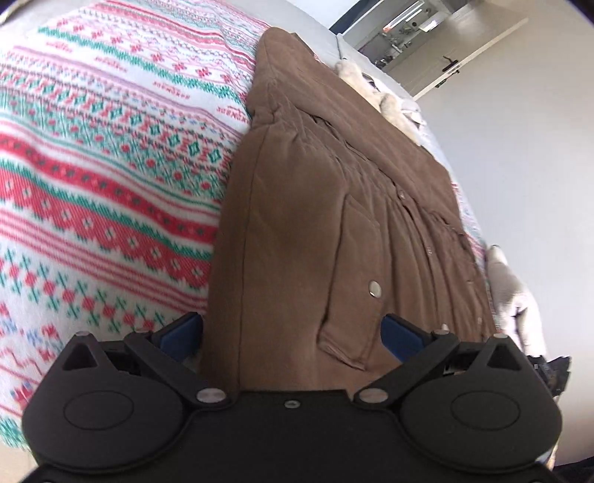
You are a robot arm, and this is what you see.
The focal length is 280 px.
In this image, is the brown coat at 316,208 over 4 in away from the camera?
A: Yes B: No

A

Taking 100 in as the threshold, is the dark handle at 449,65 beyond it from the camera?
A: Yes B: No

B

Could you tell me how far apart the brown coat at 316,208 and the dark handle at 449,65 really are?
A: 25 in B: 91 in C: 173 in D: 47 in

B

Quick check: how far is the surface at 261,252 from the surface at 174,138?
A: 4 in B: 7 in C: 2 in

A

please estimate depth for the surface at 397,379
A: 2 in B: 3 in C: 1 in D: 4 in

B

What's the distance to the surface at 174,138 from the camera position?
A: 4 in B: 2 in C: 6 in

C

